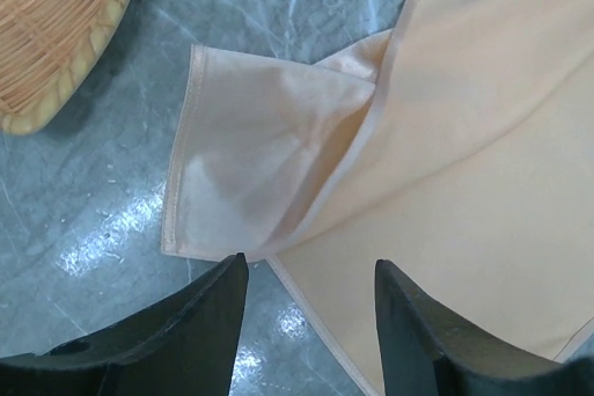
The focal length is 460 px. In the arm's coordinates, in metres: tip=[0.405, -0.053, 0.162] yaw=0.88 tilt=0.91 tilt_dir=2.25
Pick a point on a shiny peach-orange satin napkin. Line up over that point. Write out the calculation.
Shiny peach-orange satin napkin: at (499, 144)
Where the gripper would land: (264, 242)
Error right in the image ≈ 0.172 m
Error up in the image ≈ 0.072 m
Image right, in the arm's axes = (cos(yaw), sin(yaw)) = (cos(0.88), sin(0.88)) = (0.637, 0.771)
Image up, in the arm's axes = (-sin(yaw), cos(yaw)) = (-0.771, 0.637)
Move = error right × image right + error up × image up = 0.172 × (0.637, 0.771) + 0.072 × (-0.771, 0.637) = (0.054, 0.178) m
New position = tip + move = (0.405, -0.053) + (0.054, 0.178) = (0.459, 0.125) m
Length of the move = √(0.054² + 0.178²) = 0.186 m
Lined up to begin with (within 0.02 m)? 0.186 ≥ 0.02, so no
